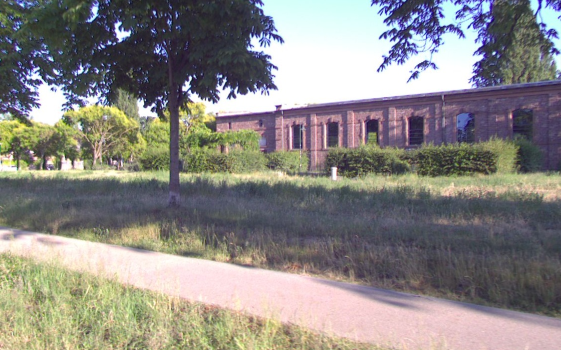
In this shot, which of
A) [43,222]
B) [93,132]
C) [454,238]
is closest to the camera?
[454,238]

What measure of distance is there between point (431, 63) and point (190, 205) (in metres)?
6.54

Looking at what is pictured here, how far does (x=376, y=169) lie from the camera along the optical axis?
3388cm

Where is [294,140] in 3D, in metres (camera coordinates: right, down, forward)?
(1.52, -3.86, 57.43)

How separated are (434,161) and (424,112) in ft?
52.5

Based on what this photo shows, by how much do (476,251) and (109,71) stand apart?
30.2 feet

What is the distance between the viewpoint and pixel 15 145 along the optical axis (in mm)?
75465

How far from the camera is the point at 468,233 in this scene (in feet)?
25.8

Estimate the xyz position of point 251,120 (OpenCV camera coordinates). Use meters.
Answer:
(-3.43, -6.14, 57.69)

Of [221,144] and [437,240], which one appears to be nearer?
[437,240]

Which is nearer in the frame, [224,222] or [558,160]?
[224,222]

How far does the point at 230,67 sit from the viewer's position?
9.03 metres

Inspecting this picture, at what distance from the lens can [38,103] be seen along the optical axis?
16.1 metres

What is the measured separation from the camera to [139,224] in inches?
368

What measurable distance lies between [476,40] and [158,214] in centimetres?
756

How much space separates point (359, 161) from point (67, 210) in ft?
79.6

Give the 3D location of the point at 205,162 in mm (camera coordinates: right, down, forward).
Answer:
(-6399, -1002, 41918)

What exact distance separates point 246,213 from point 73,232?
3.51 meters

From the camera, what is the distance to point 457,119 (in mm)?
44910

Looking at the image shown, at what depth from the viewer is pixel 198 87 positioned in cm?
1120

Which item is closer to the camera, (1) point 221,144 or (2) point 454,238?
(2) point 454,238

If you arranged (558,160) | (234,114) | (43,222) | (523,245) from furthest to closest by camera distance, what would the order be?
(234,114)
(558,160)
(43,222)
(523,245)

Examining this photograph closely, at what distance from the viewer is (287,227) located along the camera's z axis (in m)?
8.83
